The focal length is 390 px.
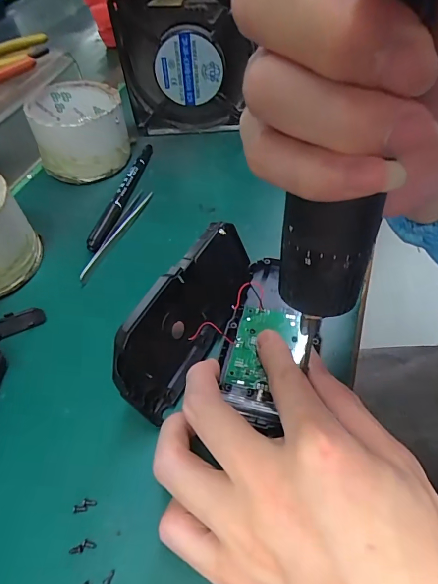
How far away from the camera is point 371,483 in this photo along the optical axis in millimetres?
142

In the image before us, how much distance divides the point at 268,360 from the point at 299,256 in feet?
0.281

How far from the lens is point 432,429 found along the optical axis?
35.0cm

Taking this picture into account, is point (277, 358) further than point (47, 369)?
No

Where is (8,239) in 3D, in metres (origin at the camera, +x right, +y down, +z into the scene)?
(-0.144, -0.036, 0.264)

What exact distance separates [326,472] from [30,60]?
0.412m

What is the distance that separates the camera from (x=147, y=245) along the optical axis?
0.305 meters

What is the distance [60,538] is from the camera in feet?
0.612

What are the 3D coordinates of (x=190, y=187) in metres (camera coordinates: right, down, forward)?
(-0.026, -0.094, 0.347)

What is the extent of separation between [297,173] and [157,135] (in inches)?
12.52

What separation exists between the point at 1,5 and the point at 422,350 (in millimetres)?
913

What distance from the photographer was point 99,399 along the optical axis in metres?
0.228

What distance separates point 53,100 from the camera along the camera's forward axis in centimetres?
36.2

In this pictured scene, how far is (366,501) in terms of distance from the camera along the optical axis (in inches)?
5.50

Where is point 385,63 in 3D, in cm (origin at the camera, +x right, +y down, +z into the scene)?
(4.1, -5.6, 9.5)

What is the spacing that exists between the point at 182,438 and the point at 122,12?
0.332 metres

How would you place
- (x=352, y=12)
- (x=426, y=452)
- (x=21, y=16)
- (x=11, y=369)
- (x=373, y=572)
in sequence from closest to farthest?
1. (x=352, y=12)
2. (x=373, y=572)
3. (x=11, y=369)
4. (x=426, y=452)
5. (x=21, y=16)

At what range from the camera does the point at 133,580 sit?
0.577ft

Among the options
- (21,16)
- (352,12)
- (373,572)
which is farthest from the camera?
(21,16)

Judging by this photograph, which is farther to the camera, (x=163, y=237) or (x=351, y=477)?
(x=163, y=237)

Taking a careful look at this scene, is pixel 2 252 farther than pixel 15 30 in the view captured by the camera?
No

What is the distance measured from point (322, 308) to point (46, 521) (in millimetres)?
169

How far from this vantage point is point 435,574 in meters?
0.133
